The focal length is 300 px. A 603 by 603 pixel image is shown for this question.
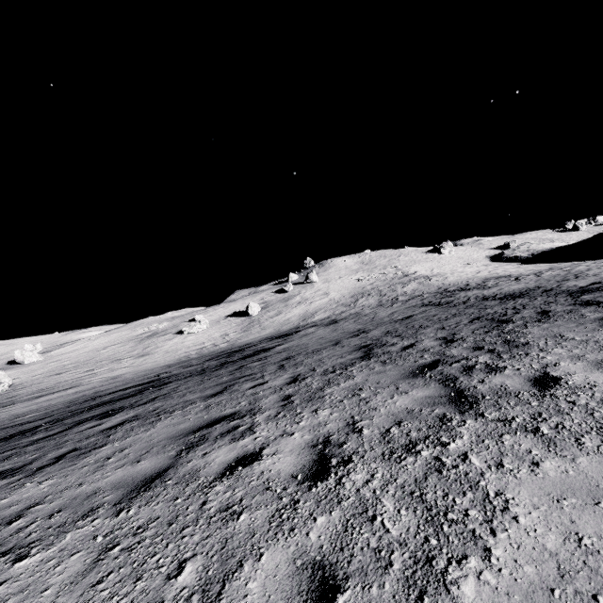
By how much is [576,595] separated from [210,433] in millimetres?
4422

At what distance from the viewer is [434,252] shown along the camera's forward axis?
7350 centimetres

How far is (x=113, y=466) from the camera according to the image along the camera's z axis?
438 centimetres

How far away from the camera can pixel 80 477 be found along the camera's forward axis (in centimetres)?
427

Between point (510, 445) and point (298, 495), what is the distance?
2070 millimetres

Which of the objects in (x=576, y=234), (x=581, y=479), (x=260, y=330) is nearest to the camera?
(x=581, y=479)

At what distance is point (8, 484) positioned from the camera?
4.59m

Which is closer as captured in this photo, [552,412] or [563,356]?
[552,412]

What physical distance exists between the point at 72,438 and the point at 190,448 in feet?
13.7

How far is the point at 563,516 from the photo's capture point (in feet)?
6.58

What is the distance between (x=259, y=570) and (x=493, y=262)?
229 ft

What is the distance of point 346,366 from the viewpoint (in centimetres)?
762

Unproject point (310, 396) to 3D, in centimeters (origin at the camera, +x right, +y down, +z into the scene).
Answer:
(17, 179, 569)

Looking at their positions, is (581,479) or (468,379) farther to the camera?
(468,379)

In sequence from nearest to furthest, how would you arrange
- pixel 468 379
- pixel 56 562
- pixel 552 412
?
1. pixel 56 562
2. pixel 552 412
3. pixel 468 379

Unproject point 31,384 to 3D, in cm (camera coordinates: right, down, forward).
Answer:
(-2685, 829, 2998)

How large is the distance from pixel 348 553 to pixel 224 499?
1426mm

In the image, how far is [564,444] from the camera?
2723 millimetres

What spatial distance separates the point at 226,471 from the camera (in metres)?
3.52

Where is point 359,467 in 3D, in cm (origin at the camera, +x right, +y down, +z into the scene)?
(59, 168, 305)

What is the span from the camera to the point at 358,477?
2904 mm

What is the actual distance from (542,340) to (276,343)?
52.2 ft

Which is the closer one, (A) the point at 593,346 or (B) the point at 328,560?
(B) the point at 328,560
